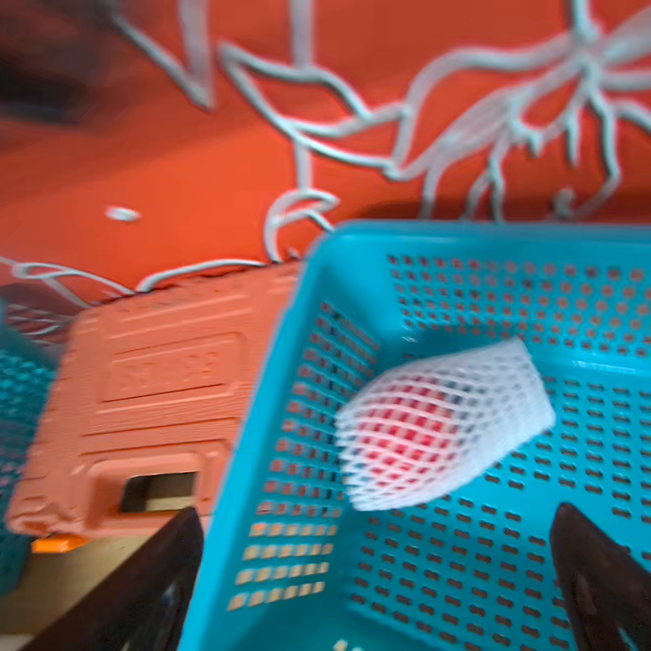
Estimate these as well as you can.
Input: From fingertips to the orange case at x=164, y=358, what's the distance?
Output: 11.3 in.
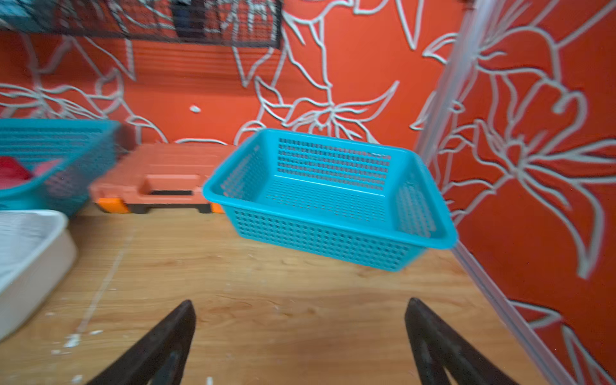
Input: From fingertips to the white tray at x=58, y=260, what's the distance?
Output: 15.2 in.
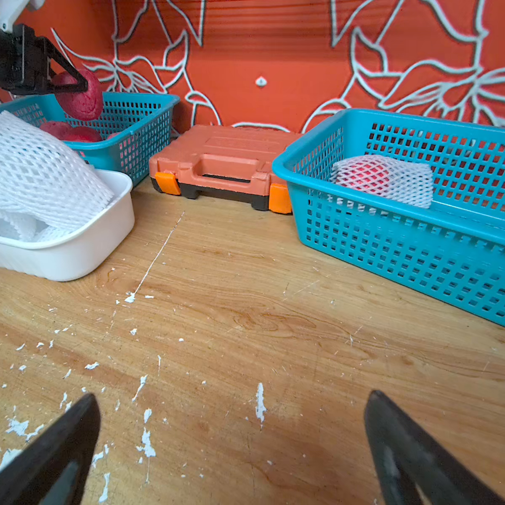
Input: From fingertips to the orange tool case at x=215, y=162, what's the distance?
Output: 16.1 in.
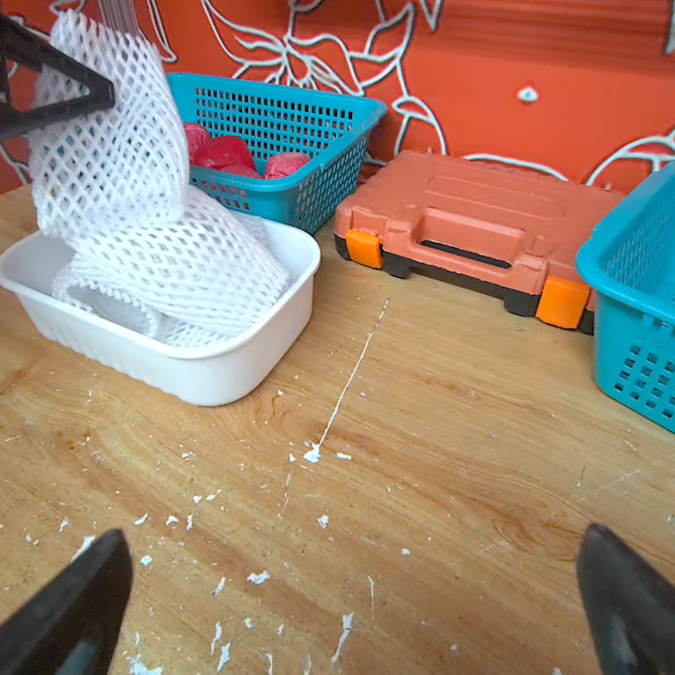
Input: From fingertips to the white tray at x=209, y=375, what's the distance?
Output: 9.3 in.
